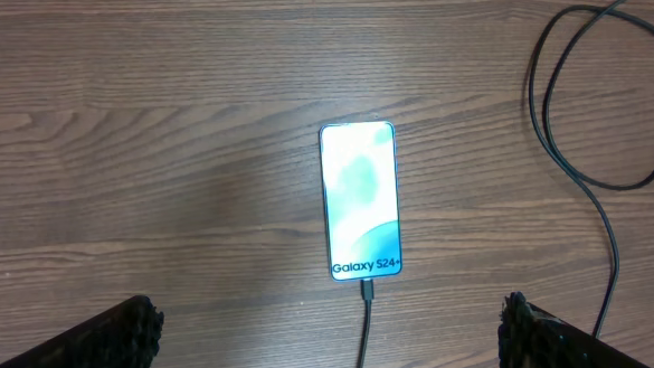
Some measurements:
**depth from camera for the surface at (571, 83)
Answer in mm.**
Approximately 402 mm.

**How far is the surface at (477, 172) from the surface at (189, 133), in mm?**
Approximately 302 mm.

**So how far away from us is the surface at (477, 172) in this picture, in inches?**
Approximately 15.4 in.

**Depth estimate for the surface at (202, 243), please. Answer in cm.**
Approximately 35.9 cm.

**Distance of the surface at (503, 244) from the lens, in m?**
Approximately 0.399 m.

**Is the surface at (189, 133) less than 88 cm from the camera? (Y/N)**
Y.

